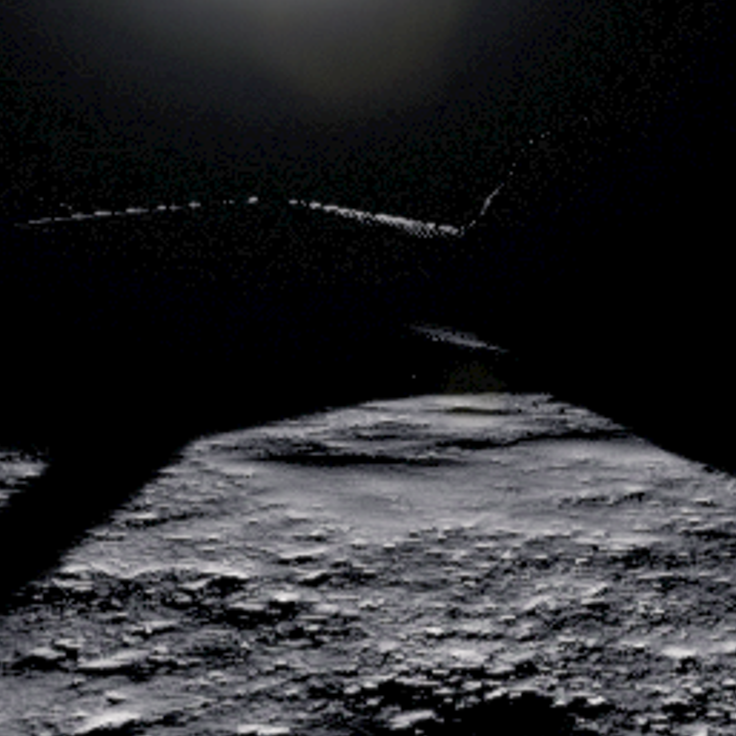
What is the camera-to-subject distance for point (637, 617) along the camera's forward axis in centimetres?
271

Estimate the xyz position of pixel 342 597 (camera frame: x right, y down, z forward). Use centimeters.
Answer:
(-8, 77, 298)

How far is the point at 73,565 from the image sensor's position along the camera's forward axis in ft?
11.1

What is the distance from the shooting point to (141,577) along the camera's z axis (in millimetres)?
3232

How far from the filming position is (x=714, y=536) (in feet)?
11.6

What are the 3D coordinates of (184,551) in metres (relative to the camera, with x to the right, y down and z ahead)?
(-0.66, 0.71, 3.51)

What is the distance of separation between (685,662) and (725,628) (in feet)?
1.02

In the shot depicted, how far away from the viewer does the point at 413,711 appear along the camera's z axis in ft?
7.08

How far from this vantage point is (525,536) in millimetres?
3588

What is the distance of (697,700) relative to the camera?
2.14 meters

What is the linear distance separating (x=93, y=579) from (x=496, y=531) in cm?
152

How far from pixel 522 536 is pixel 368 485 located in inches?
43.3

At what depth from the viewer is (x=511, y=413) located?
22.0 feet

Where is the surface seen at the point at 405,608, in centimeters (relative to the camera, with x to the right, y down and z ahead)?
(12, 78, 285)

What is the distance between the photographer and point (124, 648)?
103 inches
